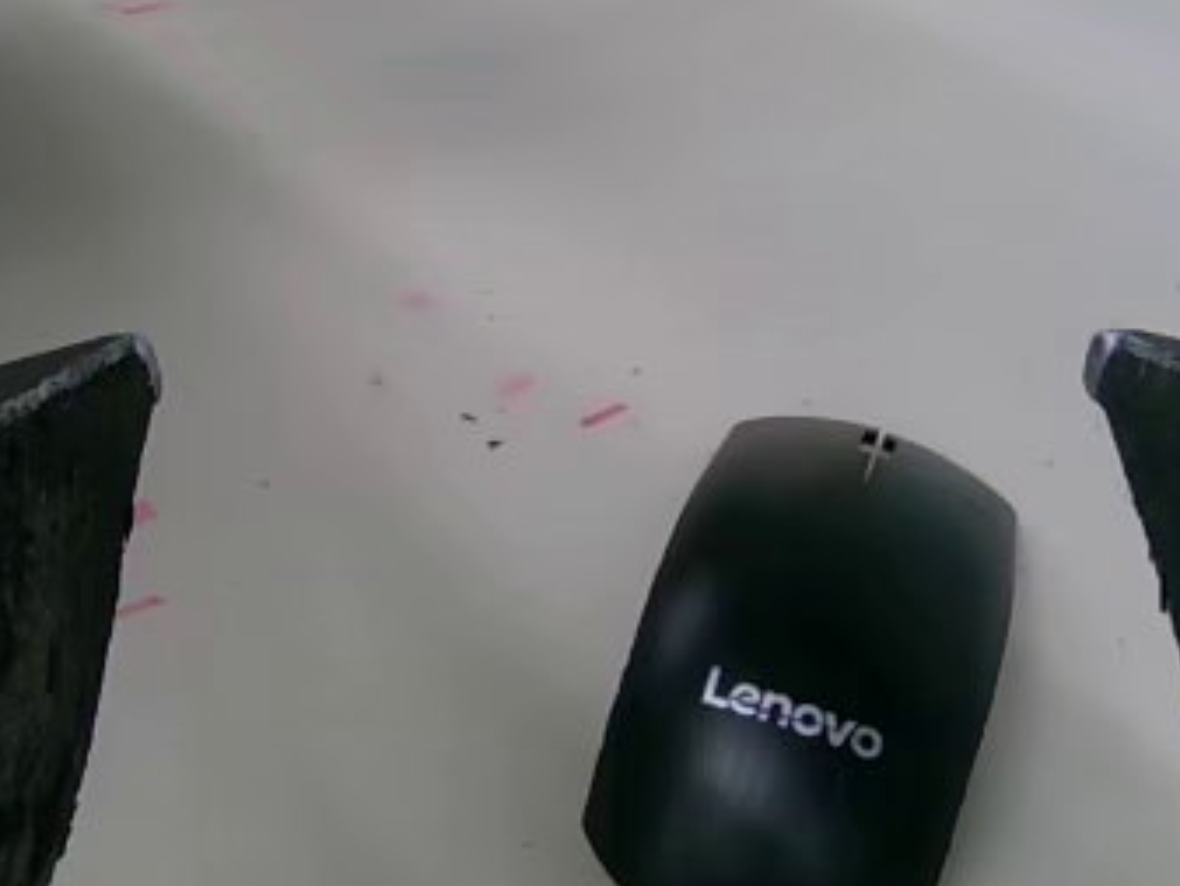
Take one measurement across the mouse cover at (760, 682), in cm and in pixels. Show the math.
Physical span: about 5.1 cm
Opposite edges: (633, 643), (978, 749)
Span in the image = sqrt((978 - 633)^2 + (749 - 643)^2) = 361 px
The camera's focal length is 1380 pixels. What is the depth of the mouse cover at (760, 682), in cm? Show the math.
Depth = focal length * physical span / span in the image = 1380 * 5.1 / 361 = 19.5 cm
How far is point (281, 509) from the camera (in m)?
0.25
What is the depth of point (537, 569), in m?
0.24
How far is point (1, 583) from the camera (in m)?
0.07
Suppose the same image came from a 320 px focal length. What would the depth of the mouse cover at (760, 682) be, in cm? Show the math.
Depth = focal length * physical span / span in the image = 320 * 5.1 / 361 = 4.5 cm
